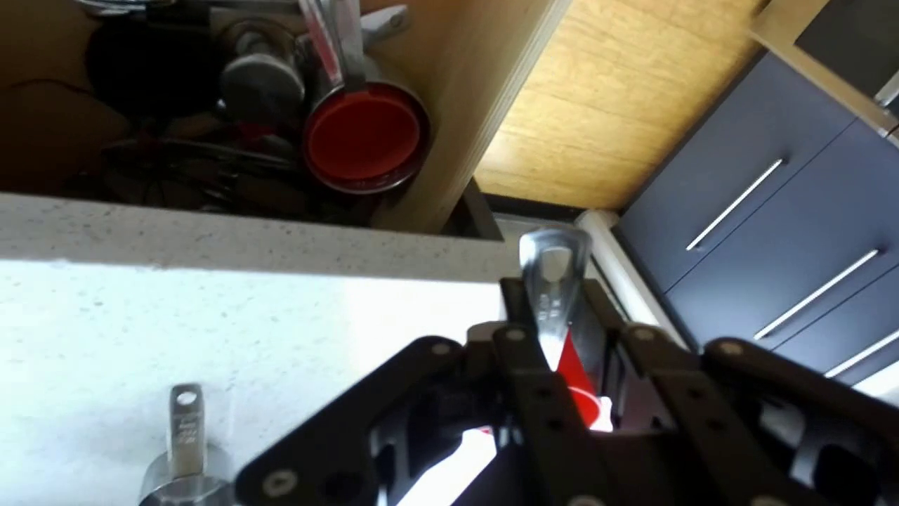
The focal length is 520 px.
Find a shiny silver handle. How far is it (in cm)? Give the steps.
Position in the image: (778, 162)
Edge pixels: (686, 250), (782, 158)
Size in the image = √((782 - 686)² + (250 - 158)²) = 133 px
Real size ≈ 34.0 cm
Depth = focal length × real size / size in the image = 520 × 34.0 / 133 = 132.9 cm
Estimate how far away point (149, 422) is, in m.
0.302
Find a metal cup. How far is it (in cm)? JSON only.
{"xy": [188, 473], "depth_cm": 30.8}
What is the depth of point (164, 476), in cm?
31.0
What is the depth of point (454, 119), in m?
0.315
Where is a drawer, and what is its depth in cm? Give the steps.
Position in the image: (775, 121)
Edge pixels: (631, 253), (812, 85)
Size in the image = √((812 - 631)² + (253 - 85)²) = 247 px
Real size ≈ 64.9 cm
Depth = focal length × real size / size in the image = 520 × 64.9 / 247 = 136.6 cm
